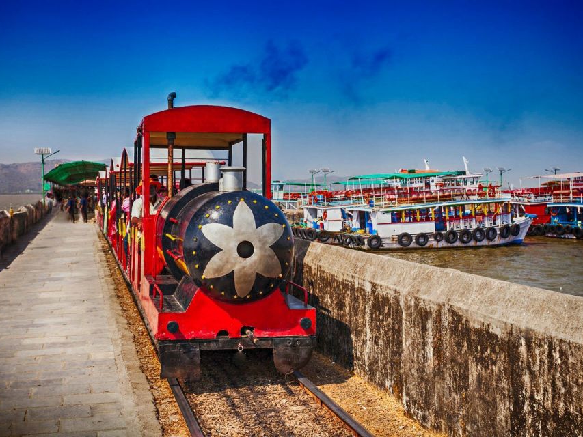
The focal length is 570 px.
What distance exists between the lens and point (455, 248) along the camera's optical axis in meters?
36.8

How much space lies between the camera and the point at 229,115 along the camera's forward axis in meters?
7.34

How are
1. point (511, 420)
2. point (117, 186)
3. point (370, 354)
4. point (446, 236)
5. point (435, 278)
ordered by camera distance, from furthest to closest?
1. point (446, 236)
2. point (117, 186)
3. point (370, 354)
4. point (435, 278)
5. point (511, 420)

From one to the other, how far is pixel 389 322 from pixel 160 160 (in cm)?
601

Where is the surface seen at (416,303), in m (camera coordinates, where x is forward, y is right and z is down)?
(5.46, 1.19, 0.81)

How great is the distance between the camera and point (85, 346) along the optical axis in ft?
24.4

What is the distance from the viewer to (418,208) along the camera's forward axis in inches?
1494

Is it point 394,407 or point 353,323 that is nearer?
point 394,407

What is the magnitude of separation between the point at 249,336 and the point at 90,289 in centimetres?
670

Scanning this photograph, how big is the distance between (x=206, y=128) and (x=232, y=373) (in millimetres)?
3061

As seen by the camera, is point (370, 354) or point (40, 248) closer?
point (370, 354)

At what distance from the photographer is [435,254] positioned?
3420 cm

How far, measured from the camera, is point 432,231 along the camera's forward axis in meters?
37.4

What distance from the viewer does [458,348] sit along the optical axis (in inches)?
190

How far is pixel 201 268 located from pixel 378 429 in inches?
90.8

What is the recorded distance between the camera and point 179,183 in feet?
31.0

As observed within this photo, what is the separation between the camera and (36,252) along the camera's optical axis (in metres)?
18.0

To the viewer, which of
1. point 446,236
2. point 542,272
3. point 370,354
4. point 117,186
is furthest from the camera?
point 446,236

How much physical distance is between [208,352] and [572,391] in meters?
4.66

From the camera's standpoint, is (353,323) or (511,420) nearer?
(511,420)

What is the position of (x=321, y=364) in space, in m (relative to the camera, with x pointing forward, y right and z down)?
(7.17, 0.38, 1.84)

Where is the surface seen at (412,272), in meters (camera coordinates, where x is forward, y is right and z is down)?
(5.77, 1.22, 0.55)

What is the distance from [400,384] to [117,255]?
33.3 ft
